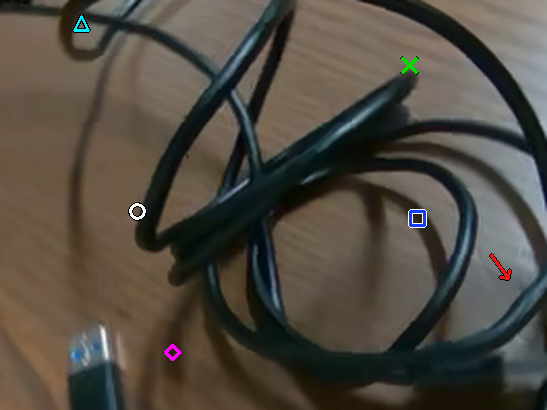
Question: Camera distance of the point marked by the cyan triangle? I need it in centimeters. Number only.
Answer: 30.7

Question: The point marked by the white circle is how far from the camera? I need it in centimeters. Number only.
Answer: 23.6

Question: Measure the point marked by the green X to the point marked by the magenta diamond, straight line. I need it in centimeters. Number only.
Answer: 12.5

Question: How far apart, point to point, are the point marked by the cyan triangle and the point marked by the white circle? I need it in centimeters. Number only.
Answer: 11.6

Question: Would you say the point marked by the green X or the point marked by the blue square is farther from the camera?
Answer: point marked by the green X

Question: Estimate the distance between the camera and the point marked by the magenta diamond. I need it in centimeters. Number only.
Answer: 20.1

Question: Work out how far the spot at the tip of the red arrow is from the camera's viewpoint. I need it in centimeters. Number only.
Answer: 18.0

